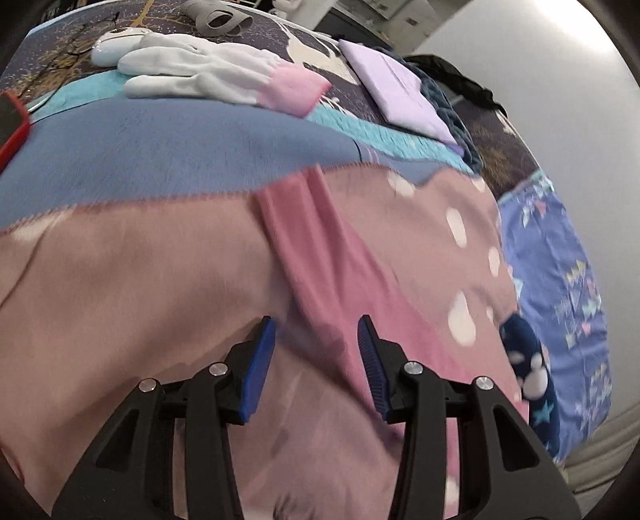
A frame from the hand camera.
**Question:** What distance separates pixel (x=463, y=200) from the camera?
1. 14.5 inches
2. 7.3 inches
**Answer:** 1

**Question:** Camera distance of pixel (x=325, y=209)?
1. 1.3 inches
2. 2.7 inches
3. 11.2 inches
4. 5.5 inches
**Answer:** 4

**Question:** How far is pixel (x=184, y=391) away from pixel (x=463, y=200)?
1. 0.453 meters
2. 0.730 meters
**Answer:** 1

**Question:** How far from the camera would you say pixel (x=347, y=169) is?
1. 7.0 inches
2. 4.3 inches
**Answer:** 1

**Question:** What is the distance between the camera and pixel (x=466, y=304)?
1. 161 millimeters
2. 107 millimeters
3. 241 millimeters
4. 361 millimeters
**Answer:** 3

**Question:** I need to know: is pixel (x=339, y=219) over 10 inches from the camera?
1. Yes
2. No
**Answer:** 2

